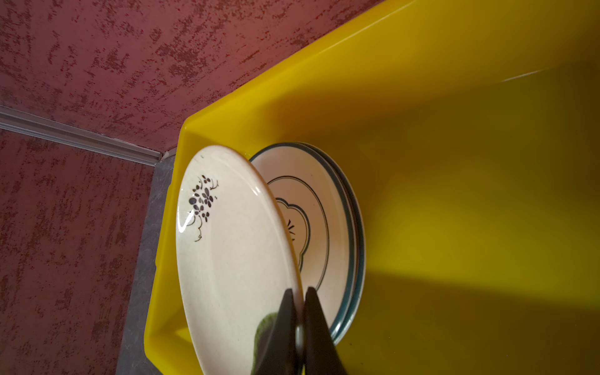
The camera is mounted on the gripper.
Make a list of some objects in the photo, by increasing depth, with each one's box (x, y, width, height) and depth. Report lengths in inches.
1. white round plate: [176, 146, 127, 229]; 5.8 in
2. yellow plastic bin: [144, 0, 456, 374]; 6.3 in
3. white round plate: [250, 143, 107, 197]; 6.9 in

